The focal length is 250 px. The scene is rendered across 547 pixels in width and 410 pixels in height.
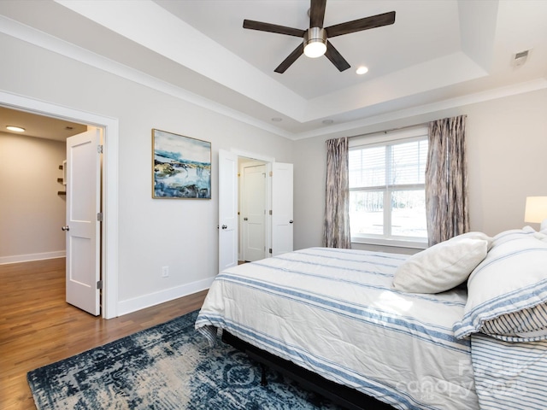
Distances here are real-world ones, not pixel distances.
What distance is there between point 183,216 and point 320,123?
9.58 feet

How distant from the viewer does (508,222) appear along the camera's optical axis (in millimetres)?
3182

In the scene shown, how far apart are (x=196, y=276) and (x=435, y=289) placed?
118 inches

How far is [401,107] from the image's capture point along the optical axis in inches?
151

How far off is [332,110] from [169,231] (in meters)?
3.14

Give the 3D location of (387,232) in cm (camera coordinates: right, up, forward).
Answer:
(189, -46, 411)

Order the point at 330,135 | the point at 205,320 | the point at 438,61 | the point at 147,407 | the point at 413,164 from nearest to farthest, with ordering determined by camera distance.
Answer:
1. the point at 147,407
2. the point at 205,320
3. the point at 438,61
4. the point at 413,164
5. the point at 330,135

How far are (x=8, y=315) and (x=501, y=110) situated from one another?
20.8 feet

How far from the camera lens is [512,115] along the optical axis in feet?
10.5

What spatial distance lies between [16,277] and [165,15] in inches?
185

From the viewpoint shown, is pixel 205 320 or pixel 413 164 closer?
pixel 205 320

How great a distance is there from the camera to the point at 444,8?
238cm

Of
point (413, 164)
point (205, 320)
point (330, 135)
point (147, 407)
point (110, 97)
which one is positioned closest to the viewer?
point (147, 407)

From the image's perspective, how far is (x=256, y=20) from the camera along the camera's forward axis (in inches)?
102

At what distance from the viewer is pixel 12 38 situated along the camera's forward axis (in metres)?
2.09

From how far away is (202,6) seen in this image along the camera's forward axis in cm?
237

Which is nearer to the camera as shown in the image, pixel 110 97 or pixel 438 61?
pixel 110 97

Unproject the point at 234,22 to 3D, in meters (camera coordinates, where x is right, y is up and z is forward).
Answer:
(-0.41, 1.90, 2.58)

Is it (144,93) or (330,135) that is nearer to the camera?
(144,93)

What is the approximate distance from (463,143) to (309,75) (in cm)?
234

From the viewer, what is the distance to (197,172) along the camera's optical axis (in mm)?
3465

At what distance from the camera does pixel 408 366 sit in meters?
1.07

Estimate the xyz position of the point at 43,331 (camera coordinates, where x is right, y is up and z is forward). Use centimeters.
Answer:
(-217, -120, 234)
